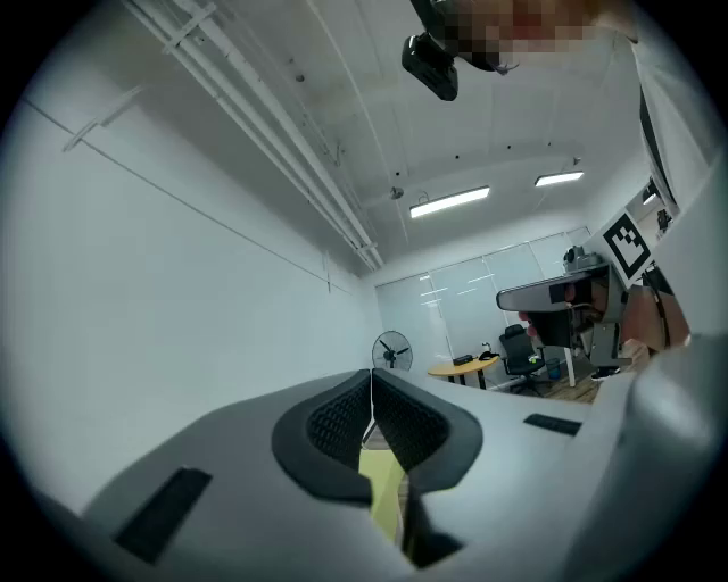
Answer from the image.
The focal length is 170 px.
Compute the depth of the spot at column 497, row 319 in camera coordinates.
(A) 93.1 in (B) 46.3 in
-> (A) 93.1 in
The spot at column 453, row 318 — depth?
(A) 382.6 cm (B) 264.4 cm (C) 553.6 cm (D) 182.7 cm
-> (B) 264.4 cm
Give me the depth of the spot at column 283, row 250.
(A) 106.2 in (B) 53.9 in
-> (B) 53.9 in
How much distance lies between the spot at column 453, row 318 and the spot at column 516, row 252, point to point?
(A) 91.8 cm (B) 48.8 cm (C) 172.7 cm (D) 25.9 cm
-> (C) 172.7 cm
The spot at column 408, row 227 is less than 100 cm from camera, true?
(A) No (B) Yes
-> (A) No
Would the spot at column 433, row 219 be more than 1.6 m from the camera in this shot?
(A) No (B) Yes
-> (B) Yes
